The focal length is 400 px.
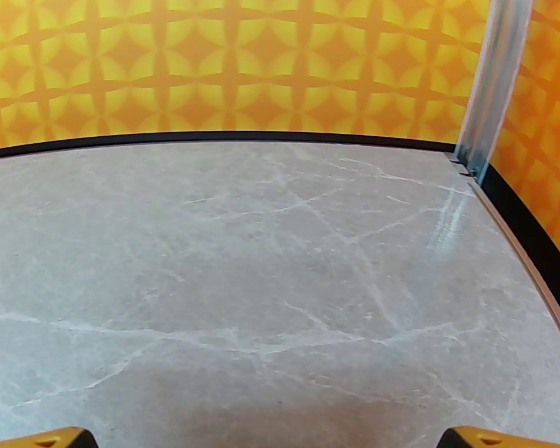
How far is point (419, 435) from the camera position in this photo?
0.593 ft

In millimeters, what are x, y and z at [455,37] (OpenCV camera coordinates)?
(211, -224, 393)

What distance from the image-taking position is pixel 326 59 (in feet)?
1.33

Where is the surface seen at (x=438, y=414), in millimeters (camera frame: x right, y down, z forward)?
(91, 105, 190)

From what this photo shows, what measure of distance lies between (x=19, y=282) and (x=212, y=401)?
171 mm

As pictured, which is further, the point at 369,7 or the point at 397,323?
the point at 369,7

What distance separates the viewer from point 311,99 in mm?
434

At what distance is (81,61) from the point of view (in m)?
0.37

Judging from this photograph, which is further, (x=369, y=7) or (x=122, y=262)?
(x=369, y=7)

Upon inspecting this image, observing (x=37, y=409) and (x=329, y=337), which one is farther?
(x=329, y=337)

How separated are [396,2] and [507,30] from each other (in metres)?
0.14

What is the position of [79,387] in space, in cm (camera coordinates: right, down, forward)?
(-11.1, 9.0, 18.5)

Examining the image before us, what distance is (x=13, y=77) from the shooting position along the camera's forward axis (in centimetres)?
36.1

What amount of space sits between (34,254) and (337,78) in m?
0.35

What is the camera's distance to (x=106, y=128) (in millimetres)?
425

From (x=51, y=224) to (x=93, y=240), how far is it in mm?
53

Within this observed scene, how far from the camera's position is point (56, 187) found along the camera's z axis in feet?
1.09

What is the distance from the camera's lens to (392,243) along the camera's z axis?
303 mm

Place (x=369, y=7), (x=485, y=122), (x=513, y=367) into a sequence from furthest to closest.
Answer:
(x=485, y=122), (x=369, y=7), (x=513, y=367)

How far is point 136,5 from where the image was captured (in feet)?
1.12

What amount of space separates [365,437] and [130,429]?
0.12 m

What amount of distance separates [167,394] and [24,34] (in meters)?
0.41

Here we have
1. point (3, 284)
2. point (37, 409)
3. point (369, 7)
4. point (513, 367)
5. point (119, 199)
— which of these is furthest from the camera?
point (369, 7)
